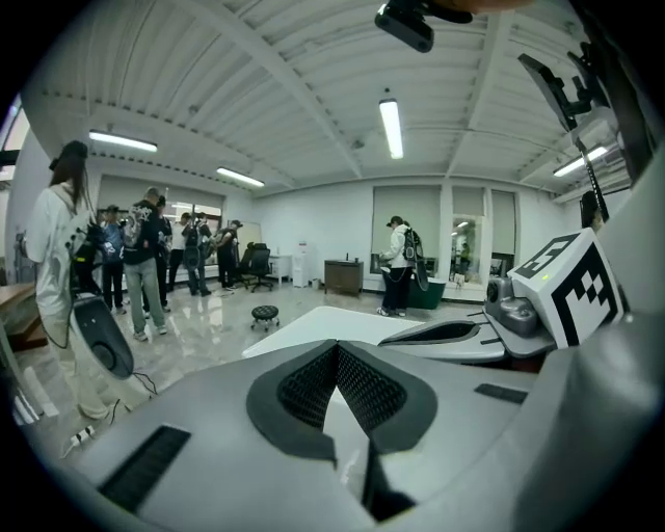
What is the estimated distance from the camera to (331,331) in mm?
862

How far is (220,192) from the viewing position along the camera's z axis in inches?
145.24

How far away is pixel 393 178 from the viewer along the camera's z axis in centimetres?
324.0

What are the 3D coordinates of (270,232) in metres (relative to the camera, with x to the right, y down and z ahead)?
(-1.994, -0.993, 4.670)

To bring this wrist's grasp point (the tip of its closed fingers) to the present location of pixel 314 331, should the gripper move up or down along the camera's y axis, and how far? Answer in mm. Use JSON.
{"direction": "down", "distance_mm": 325}

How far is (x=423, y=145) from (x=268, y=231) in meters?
4.550

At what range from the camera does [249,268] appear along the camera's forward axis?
3.534m

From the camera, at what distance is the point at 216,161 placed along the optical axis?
260.7 cm

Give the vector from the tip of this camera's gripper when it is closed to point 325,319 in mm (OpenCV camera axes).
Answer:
(-65, 314, 890)

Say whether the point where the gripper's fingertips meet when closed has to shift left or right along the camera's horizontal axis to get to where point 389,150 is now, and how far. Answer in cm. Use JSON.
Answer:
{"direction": "right", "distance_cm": 99.2}

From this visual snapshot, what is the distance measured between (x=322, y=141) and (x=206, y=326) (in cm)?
334.2

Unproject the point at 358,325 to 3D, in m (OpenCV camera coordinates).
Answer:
(0.166, 0.420, 1.017)

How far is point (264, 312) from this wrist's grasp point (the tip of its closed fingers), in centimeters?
199.1

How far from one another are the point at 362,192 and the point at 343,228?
97.0 cm

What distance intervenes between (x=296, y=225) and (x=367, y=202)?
6.639 ft

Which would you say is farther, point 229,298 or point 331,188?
point 331,188

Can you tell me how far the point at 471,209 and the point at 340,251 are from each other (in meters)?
3.173

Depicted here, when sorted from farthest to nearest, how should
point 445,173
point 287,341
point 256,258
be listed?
point 256,258 → point 445,173 → point 287,341

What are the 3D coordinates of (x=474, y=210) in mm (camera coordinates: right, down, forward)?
(3009, -1153, 2626)

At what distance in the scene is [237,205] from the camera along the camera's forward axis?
13.839ft

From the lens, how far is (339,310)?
1.178m

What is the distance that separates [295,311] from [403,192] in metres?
3.368

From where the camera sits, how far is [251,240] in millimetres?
4536

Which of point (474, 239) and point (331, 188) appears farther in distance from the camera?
point (331, 188)

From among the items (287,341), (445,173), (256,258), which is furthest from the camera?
(256,258)

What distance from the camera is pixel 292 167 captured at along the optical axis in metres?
3.255

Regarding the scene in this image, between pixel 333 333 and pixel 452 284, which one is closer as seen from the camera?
pixel 333 333
